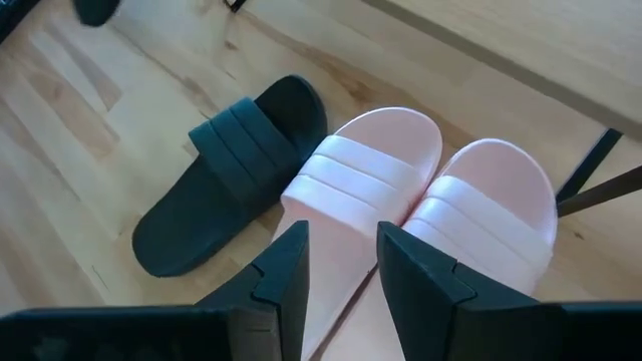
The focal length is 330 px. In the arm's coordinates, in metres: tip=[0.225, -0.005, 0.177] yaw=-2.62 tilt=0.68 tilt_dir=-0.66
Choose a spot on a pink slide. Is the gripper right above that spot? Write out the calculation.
Pink slide: pixel (359, 184)
Going straight down, the gripper lands at: (396, 256)
Offset right in the image ≈ -0.021 m
Offset up in the image ≈ 0.055 m
Image right, in the arm's axes = (cos(yaw), sin(yaw)) = (cos(-2.62), sin(-2.62)) = (-0.867, -0.498)
Image up, in the arm's axes = (-sin(yaw), cos(yaw)) = (0.498, -0.867)
Move = offset right × image right + offset up × image up = -0.021 × (-0.867, -0.498) + 0.055 × (0.498, -0.867) = (0.046, -0.037) m
Goal = tip + move = (0.225, -0.005) + (0.046, -0.037) = (0.271, -0.042) m
Length of the move = √(0.046² + (-0.037)²) = 0.059 m
Lined up (within 0.02 m)? 0.059 ≥ 0.02, so no
